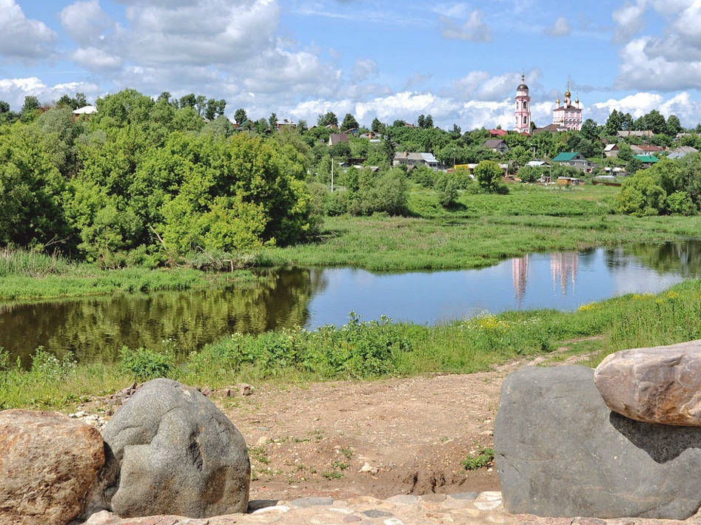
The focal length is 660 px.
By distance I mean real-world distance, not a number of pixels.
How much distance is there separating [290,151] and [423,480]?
54258 millimetres

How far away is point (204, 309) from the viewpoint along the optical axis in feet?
98.0

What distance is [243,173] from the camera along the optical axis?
1823 inches

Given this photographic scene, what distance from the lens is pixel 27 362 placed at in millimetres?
20590

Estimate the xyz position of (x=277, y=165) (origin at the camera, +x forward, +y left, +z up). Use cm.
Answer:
(4951, 542, 731)

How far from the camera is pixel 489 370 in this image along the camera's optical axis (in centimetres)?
1398

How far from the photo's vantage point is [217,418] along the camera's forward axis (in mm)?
6691

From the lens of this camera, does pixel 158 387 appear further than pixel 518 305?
No

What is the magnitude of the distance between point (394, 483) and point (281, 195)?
4285cm

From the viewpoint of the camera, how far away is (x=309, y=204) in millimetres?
53206

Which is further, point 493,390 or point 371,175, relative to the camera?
point 371,175

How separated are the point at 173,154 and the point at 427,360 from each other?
3322 cm

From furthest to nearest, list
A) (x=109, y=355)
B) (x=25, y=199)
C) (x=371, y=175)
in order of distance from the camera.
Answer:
(x=371, y=175) > (x=25, y=199) > (x=109, y=355)

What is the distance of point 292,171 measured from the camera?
55.6 m

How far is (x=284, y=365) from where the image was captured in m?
14.6

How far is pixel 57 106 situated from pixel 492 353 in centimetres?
7794

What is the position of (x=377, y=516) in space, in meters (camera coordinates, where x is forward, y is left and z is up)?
(6.28, -0.26, -2.43)

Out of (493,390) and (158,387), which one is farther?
(493,390)

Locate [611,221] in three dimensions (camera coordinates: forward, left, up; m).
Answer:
(69.79, -28.25, 4.46)

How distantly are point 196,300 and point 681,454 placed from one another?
28.2 meters

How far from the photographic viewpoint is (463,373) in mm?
13897

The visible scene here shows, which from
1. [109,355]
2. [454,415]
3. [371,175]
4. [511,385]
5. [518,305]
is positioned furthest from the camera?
[371,175]

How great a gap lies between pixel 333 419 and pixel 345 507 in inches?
149
